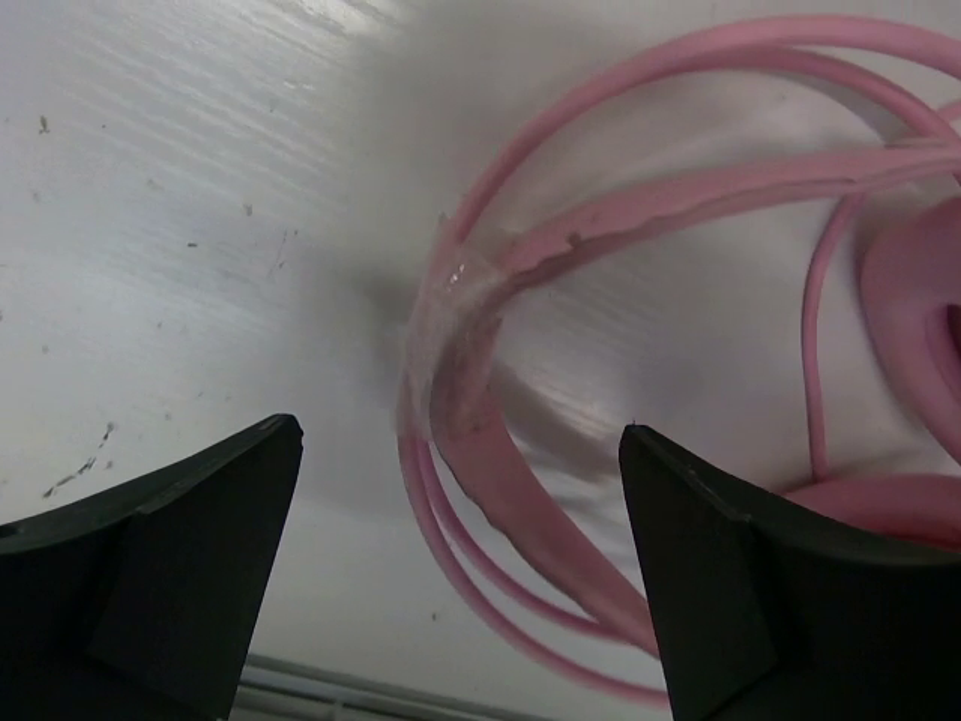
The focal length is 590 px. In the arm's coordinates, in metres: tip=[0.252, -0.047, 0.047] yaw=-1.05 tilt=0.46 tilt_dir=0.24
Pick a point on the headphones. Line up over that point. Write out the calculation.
Headphones: pixel (448, 412)
Spot straight below the gripper: (449, 392)
Gap right in the picture ≈ -0.001 m
Gap up in the picture ≈ -0.005 m
Picture right, in the arm's axes = (cos(yaw), sin(yaw)) = (cos(-1.05), sin(-1.05)) = (0.498, -0.867)
Picture up, in the arm's axes = (-sin(yaw), cos(yaw)) = (0.867, 0.498)
Move = gap right · picture right + gap up · picture up = -0.001 · (0.498, -0.867) + (-0.005) · (0.867, 0.498) = (-0.005, -0.002) m
Target = tip + move = (0.252, -0.047) + (-0.005, -0.002) = (0.247, -0.049) m
Length of the move = √((-0.005)² + (-0.002)²) = 0.005 m
Lined up already (within 0.02 m)? 0.005 < 0.02, so yes
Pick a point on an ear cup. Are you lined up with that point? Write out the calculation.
Ear cup: pixel (912, 266)
Spot straight below the gripper: (449, 392)
Gap right in the picture ≈ 0.128 m
Gap up in the picture ≈ 0.035 m
Picture right, in the arm's axes = (cos(yaw), sin(yaw)) = (cos(-1.05), sin(-1.05)) = (0.498, -0.867)
Picture up, in the arm's axes = (-sin(yaw), cos(yaw)) = (0.867, 0.498)
Move = gap right · picture right + gap up · picture up = 0.128 · (0.498, -0.867) + 0.035 · (0.867, 0.498) = (0.094, -0.094) m
Target = tip + move = (0.252, -0.047) + (0.094, -0.094) = (0.346, -0.141) m
Length of the move = √(0.094² + (-0.094)²) = 0.133 m
Lined up (within 0.02 m)? 0.133 ≥ 0.02, so no
